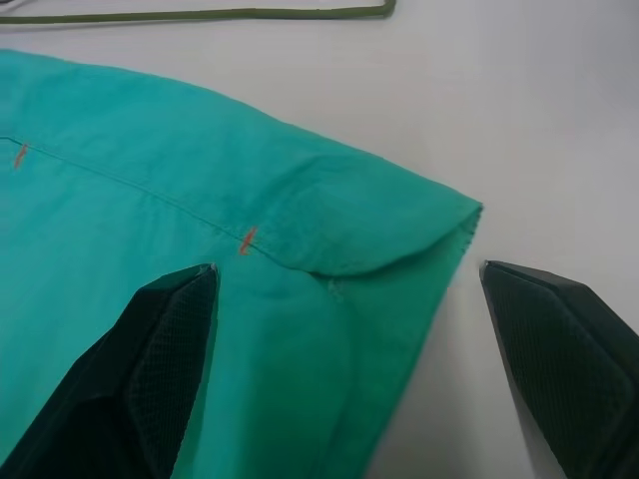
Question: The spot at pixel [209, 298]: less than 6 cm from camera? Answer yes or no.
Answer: No.

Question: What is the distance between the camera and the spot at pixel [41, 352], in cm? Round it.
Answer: 10

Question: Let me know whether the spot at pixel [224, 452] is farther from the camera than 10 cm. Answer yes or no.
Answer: No.

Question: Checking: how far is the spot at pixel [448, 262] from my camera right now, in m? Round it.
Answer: 0.10

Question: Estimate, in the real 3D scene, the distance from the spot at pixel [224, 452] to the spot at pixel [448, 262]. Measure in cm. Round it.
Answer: 7

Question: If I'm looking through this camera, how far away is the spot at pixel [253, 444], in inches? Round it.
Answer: 3

